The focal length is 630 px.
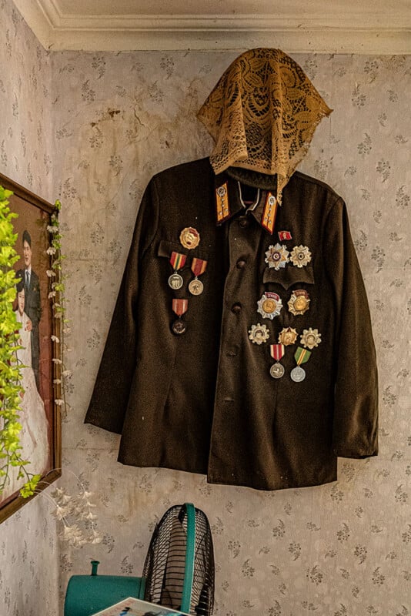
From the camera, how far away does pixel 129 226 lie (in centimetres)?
223

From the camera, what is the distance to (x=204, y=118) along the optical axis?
2035 millimetres

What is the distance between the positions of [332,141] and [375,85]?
9.4 inches

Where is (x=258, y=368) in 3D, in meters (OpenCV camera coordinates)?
(0.17, 0.20, 2.07)

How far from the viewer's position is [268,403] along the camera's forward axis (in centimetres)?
208

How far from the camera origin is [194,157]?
7.27ft

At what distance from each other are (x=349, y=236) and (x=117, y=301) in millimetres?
812

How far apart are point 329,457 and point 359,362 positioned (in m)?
0.34

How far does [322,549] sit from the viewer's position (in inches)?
86.4

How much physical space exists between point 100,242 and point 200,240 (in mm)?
377

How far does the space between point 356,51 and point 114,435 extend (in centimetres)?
159

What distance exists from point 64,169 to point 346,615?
73.2 inches

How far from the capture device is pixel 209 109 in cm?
203

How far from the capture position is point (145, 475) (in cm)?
222

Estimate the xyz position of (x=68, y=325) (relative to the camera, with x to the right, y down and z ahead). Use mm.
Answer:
(-489, 62, 2232)

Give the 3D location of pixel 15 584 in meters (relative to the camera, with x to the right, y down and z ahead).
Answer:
(-0.54, 0.79, 1.78)

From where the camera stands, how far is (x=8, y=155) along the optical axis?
1764 mm

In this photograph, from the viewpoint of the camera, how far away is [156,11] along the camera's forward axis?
207 cm
